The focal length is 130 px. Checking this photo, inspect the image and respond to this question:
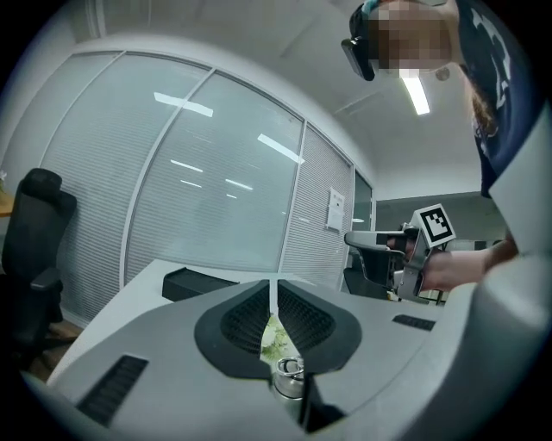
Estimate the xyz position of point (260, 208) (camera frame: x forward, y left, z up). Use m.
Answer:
(0.980, 0.107, 0.067)

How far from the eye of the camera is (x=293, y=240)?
3.738 feet

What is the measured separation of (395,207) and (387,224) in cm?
43.5

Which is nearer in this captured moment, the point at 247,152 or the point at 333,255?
the point at 247,152

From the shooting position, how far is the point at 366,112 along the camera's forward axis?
72.48 inches

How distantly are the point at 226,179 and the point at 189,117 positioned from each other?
554 mm

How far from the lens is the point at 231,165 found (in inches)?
34.14

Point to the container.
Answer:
[290, 377]

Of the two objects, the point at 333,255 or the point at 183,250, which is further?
the point at 333,255

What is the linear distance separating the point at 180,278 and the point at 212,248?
424mm

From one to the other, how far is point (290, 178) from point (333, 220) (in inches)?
28.82

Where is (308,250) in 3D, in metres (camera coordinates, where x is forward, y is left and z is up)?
(1.236, -0.327, -0.321)

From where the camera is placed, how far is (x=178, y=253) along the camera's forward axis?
2.212ft

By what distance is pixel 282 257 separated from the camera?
3.440 ft

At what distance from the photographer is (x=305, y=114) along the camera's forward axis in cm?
132.8

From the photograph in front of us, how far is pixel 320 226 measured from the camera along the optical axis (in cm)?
133.9

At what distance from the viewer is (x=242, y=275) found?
776mm

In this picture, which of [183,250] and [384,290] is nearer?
[183,250]
